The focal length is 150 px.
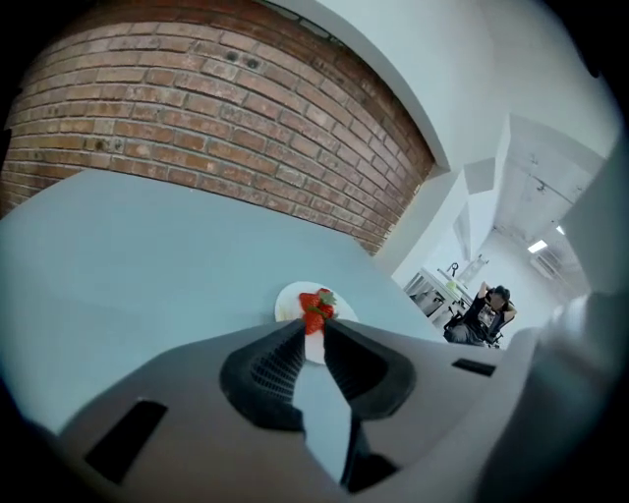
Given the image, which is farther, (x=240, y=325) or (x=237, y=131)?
(x=237, y=131)

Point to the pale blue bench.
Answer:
(147,256)

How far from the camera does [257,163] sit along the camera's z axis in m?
0.44

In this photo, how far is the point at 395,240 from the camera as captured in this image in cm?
94.9

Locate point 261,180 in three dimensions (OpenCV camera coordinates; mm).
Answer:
(-191, -250, 483)

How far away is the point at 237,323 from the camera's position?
17.0cm

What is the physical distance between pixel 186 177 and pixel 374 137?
2.461 feet

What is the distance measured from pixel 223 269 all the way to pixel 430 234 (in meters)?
1.12

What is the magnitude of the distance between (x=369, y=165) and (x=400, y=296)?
574 mm

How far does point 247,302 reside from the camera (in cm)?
20.3

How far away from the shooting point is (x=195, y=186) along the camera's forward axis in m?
0.40

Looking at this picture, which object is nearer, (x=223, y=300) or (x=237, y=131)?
(x=223, y=300)

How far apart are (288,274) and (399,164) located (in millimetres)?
803

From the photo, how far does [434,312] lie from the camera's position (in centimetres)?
109.1

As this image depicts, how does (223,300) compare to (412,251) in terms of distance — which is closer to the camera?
(223,300)

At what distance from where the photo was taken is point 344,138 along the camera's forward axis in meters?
0.50

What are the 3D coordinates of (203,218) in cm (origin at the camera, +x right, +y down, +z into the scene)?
(-27.0, -7.7, 30.7)

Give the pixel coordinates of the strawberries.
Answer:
(314, 302)

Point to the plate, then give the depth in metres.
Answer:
(290, 307), 0.213 metres

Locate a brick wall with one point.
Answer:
(196,118)

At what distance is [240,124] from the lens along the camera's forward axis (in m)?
0.35
